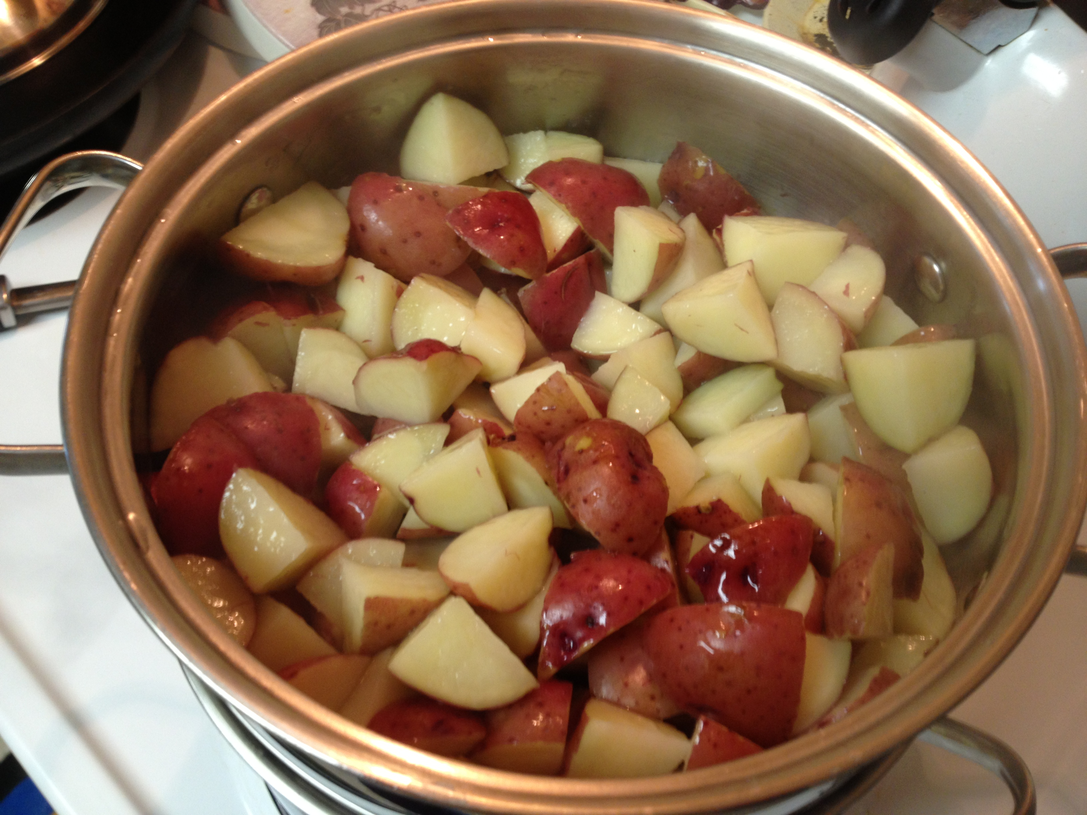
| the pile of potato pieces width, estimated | 24.8 cm. |
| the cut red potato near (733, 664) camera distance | 24.5 cm. |
